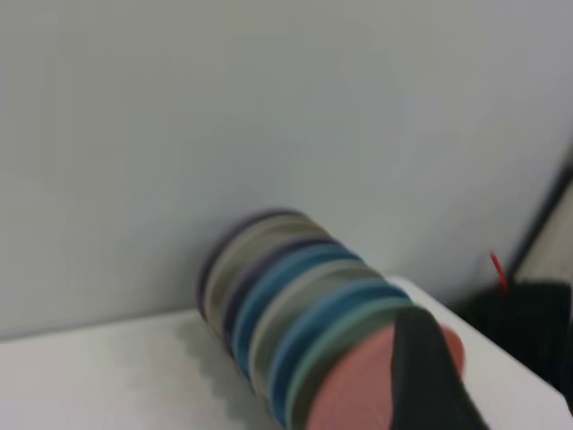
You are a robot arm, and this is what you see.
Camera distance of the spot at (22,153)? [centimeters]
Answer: about 55.2 cm
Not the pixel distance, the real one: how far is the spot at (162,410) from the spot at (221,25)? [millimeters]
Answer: about 417 mm
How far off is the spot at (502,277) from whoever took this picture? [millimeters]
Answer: about 1200 mm
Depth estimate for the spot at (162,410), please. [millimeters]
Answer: about 597 mm
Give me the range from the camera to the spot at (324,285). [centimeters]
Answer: about 55.3 cm
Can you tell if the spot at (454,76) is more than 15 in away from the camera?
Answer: yes
